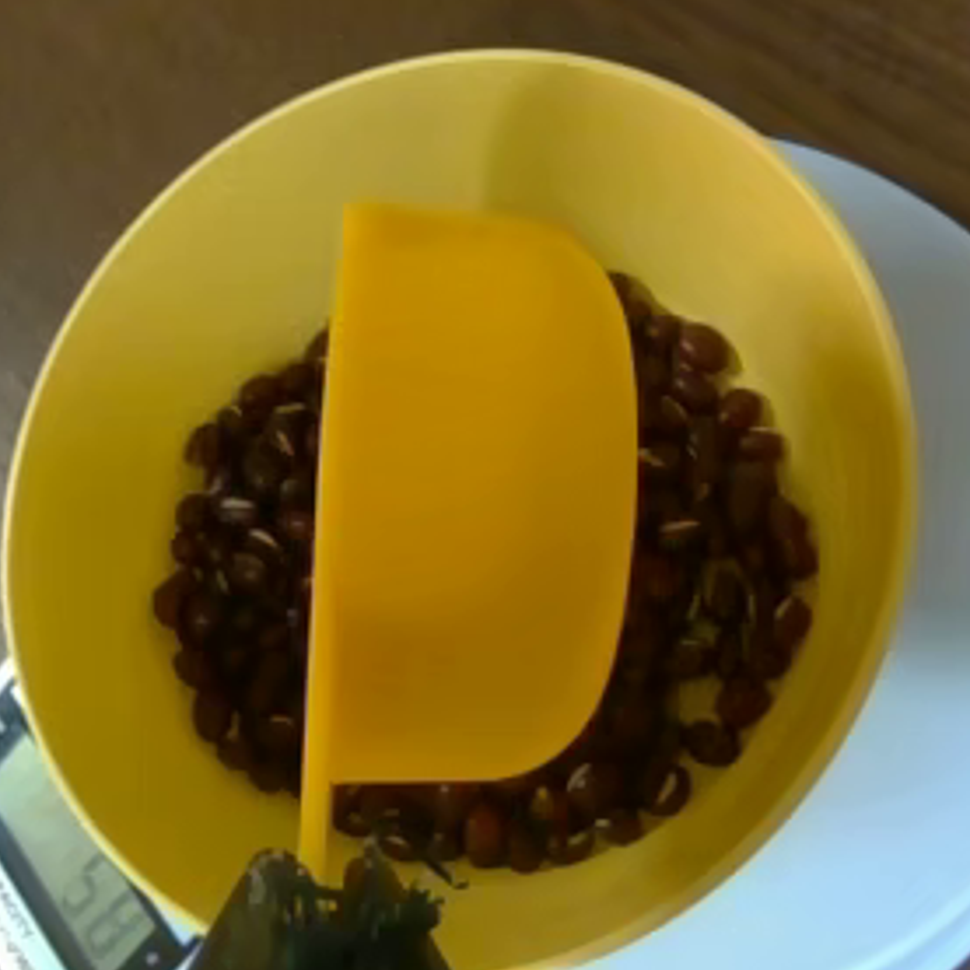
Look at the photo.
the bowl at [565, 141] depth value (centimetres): 15.8
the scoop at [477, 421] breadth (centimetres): 3.0
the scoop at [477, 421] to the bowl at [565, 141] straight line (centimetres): 7.1
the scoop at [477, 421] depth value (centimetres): 10.5
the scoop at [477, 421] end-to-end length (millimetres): 56
